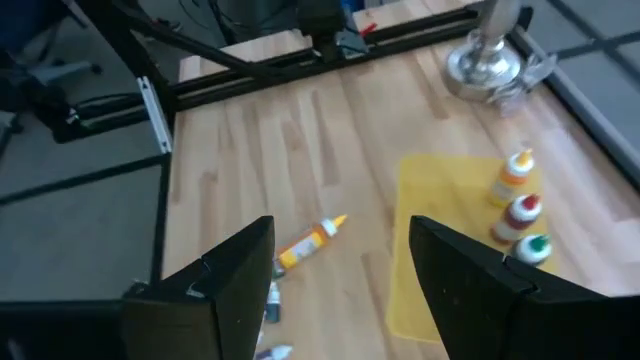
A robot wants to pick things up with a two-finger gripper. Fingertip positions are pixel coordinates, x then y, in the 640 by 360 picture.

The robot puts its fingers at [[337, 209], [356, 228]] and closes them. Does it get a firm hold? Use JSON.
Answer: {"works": false, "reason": "off_balance"}

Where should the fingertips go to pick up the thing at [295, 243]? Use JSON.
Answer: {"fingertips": [[313, 218], [316, 266]]}

